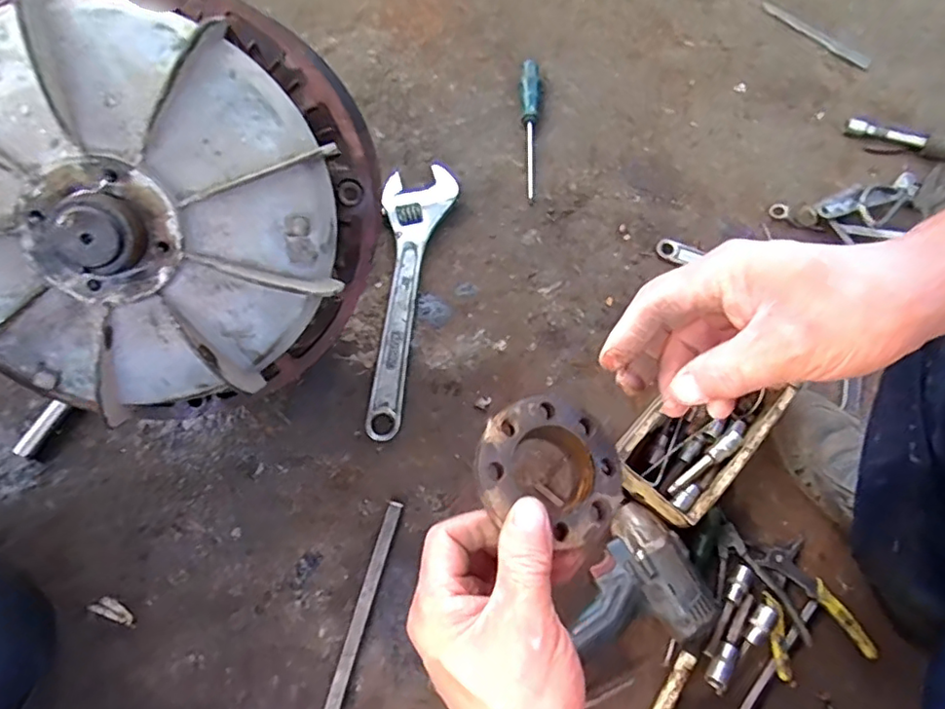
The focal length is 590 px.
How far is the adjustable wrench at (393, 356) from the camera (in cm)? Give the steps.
Opposite edges: (438, 162), (370, 438)
Actual span across the view ≈ 34.9 cm
Span in the image = sqrt((438 - 370)^2 + (438 - 162)^2) = 284 px
Depth = focal length * actual span / span in the image = 590 * 34.9 / 284 = 72.5 cm
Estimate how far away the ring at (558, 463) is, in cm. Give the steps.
Opposite edges: (556, 397), (556, 549)
Actual span across the view ≈ 7.9 cm
Span in the image = 549 - 397 = 152 px
Depth = focal length * actual span / span in the image = 590 * 7.9 / 152 = 30.7 cm
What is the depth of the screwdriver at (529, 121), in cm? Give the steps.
Opposite edges: (531, 58), (531, 202)
Actual span across the view ≈ 20.0 cm
Span in the image = 202 - 58 = 144 px
Depth = focal length * actual span / span in the image = 590 * 20.0 / 144 = 81.9 cm
